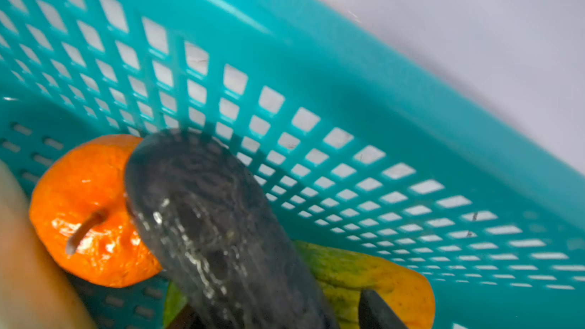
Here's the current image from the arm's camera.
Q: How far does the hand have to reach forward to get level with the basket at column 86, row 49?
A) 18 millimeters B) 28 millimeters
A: B)
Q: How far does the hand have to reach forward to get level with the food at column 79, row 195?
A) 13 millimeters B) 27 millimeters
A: A)
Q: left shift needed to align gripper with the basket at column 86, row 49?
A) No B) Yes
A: B)
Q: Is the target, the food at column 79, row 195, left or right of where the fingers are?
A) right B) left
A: B)
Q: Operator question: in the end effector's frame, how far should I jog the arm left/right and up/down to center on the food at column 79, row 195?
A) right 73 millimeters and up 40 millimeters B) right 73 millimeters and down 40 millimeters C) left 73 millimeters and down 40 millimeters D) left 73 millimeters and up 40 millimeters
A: D)
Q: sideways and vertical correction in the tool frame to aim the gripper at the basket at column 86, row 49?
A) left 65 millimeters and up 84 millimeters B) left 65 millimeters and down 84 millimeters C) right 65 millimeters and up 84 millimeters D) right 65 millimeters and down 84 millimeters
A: A)
